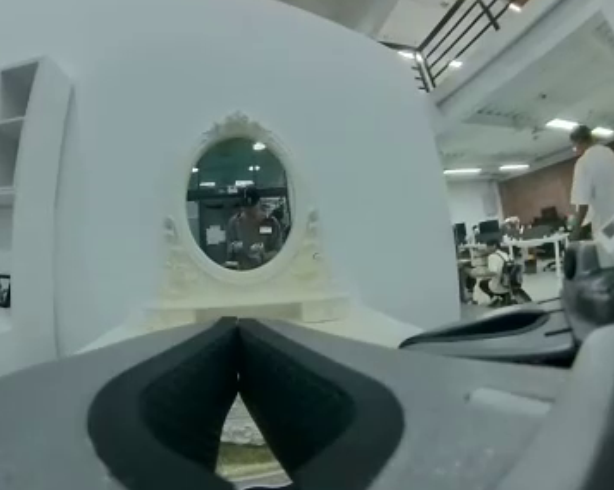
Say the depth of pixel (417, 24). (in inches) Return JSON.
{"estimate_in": 166.9}
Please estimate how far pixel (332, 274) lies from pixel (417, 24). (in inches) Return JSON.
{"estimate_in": 234.6}
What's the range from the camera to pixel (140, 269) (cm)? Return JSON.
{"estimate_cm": 90.3}
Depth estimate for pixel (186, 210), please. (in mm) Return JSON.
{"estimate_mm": 963}
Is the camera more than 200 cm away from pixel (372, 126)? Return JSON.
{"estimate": false}
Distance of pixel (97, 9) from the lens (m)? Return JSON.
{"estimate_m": 0.785}
